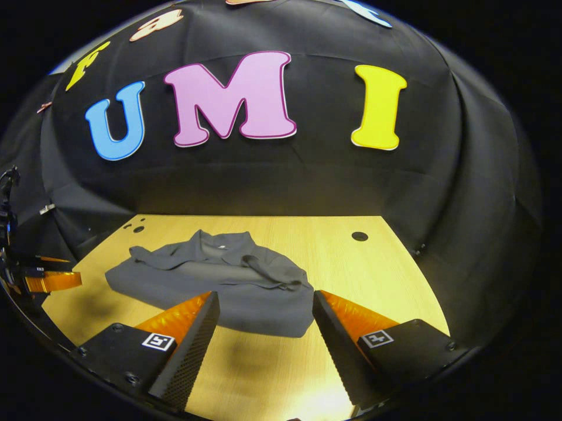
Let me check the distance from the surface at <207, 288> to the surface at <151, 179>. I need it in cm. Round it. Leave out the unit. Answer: 45
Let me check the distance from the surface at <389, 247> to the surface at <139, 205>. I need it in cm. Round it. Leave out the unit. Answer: 91
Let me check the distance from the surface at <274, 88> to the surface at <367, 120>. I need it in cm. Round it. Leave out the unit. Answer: 25
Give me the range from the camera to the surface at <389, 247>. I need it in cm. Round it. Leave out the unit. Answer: 49
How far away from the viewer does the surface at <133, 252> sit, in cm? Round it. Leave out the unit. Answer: 39
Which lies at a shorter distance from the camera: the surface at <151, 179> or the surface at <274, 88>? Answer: surface at <274, 88>
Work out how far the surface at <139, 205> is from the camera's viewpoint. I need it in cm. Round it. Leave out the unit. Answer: 60
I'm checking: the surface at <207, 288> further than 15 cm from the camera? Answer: Yep.
